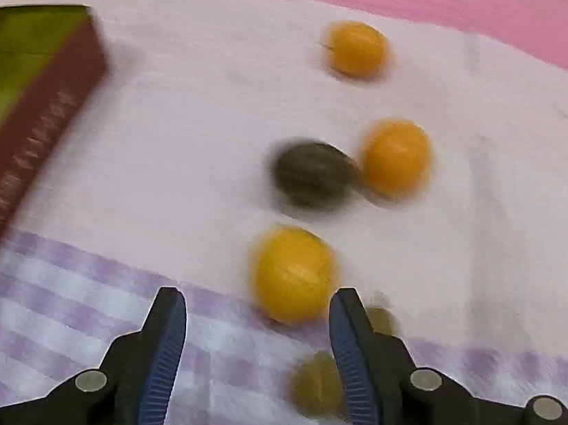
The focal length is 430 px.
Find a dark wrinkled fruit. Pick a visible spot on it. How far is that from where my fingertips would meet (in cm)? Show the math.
Where the fingertips would meet: pixel (258, 309), depth ≈ 12.9 cm
Dark wrinkled fruit: pixel (314, 175), depth ≈ 18.9 cm
Ahead = object depth - fingertip depth = 18.9 - 12.9 = 6.0 cm
Right of the fingertips ≈ 2.5 cm
Down from the fingertips ≈ -4.4 cm
Total distance = sqrt(ahead^2 + right^2 + down^2) = sqrt(6.0^2 + 2.5^2 + (-4.4)^2) = 7.8 cm
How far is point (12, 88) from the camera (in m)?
0.279
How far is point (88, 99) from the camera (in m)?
0.261
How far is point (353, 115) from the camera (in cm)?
24.7
